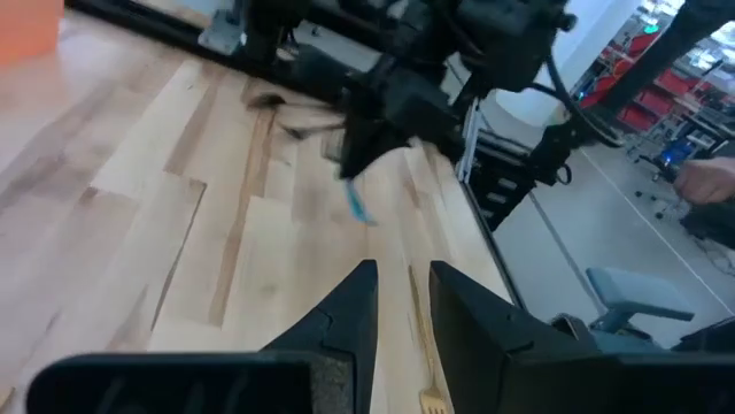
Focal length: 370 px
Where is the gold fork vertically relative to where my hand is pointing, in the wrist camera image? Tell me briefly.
19.3 cm down.
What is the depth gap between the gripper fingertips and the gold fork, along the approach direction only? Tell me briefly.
13.8 cm or so.
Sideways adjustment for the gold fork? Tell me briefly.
Should be 3.8 cm to the right.
